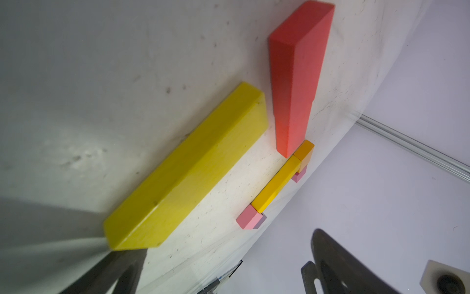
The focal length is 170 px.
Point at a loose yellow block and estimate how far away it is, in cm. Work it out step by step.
Pixel: (183, 173)
Edges: (115, 250), (264, 99)
Apparent span = √((264 − 115)² + (250 − 99)²) = 212 px
Physical span ≈ 8.8 cm
Distance = focal length × physical span / apparent span = 170 × 8.8 / 212 = 7.1 cm
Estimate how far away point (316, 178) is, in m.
0.664
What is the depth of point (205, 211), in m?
0.142
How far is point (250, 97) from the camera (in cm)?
7.6
